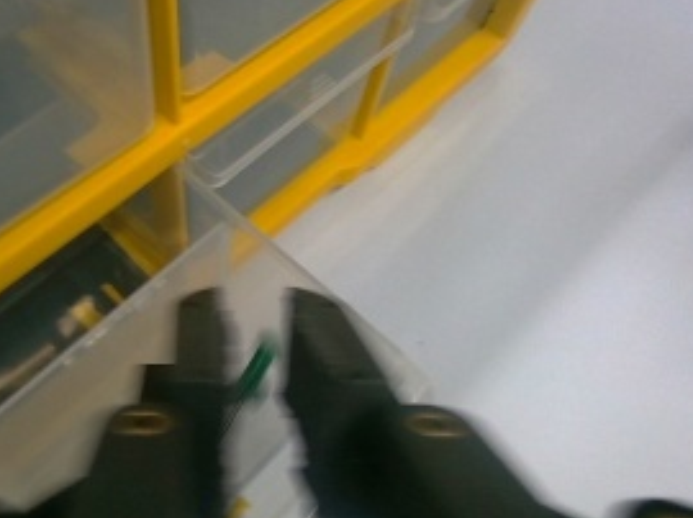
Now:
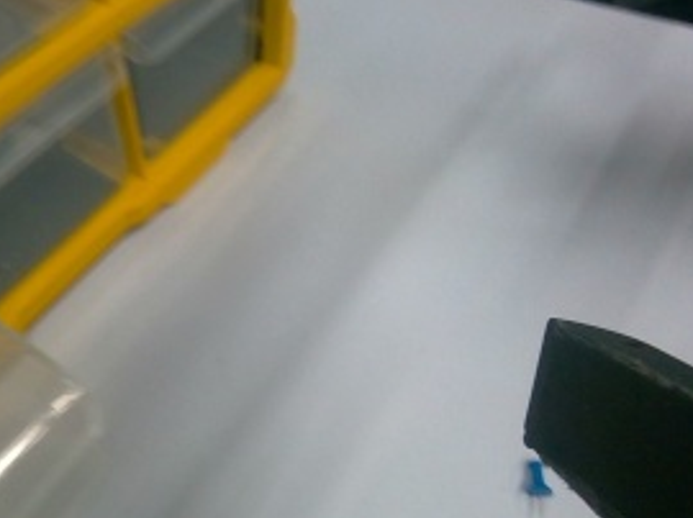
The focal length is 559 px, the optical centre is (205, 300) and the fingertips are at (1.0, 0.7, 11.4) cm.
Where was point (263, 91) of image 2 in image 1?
[481, 60]
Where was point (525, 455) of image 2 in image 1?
out of view
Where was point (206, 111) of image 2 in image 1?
[425, 75]
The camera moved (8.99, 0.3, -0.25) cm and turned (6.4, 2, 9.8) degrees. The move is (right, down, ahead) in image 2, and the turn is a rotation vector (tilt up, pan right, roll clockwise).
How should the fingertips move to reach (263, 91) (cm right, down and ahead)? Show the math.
In image 1: (481, 60)
Lens distortion: small
With the camera's turn undone = (481, 60) rotated by (-6.4, -2, -9.8) degrees = (409, 95)
Shift in x = 409 − 263 = 146 px
Pixels from centre = 409 − 205 = 204 px
Depth = (focal length × move right − pixels from centre × move ahead) ÷ shift = (559 × 8.99 − 204 × (-0.25)) ÷ 146 = (5025.41 − (-51)) ÷ 146 = 5076.41 ÷ 146 = 34.8 cm
Right of the camera = (x − centre x) × depth ÷ focal length = (263 − 205) × 34.8 ÷ 559 = 3.6 cm
Down from the camera = (y − centre y) × depth ÷ focal length = (91 − 300) × 34.8 ÷ 559 = -13.0 cm
From the fingertips = (right, down, depth) − fingertips = (3.6, -13.0, 34.8) − (1.0, 0.7, 11.4) = (2.6, -13.7, 23.4) cm
Between the fingers? no
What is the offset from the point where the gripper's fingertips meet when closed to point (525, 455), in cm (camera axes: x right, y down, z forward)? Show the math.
In image 1: out of view, so can't triangulate
Estimated depth ≈ 23.4 cm
Right of the camera = (x − centre x) × depth ÷ focal length = (525 − 205) × 23.4 ÷ 559 = 13.4 cm
Down from the camera = (y − centre y) × depth ÷ focal length = (455 − 300) × 23.4 ÷ 559 = 6.5 cm
From the fingertips = (right, down, depth) − fingertips = (13.4, 6.5, 23.4) − (1.0, 0.7, 11.4) = (12.4, 5.8, 12.0) cm
Between the fingers? no
